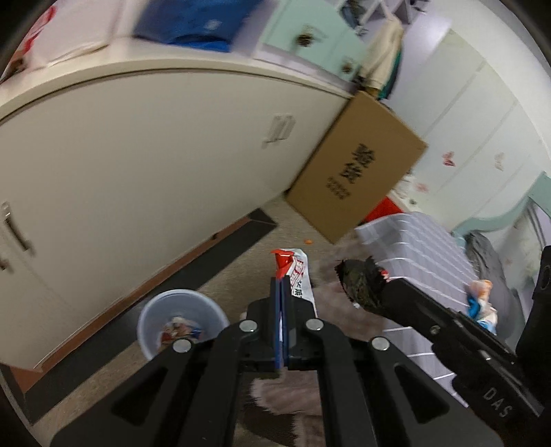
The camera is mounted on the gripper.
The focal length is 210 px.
Input: Measured from the camera, is the cream cabinet at (138, 164) farther than the cardboard box at (354, 179)? True or false?
Output: false
Input: Pixel (212, 99) and the pale round trash bin at (180, 322): how much farther off is the second one, in m?
Output: 0.307
Input: Give me the range from the camera to the black floor mat at (194, 264). (in m)
Output: 0.858
Input: How much farther from the camera is pixel (304, 236) than pixel (336, 135), in m?
Output: 0.263
Input: Which sits further from the lens, pixel (411, 193) or the grey checked cloth at (417, 247)?
Output: pixel (411, 193)
Input: Please report the distance between the lens and pixel (328, 276). (in m)
Output: 0.496
Input: Between the cardboard box at (354, 179) and the black floor mat at (194, 264), how far is it, in m?
Output: 0.904
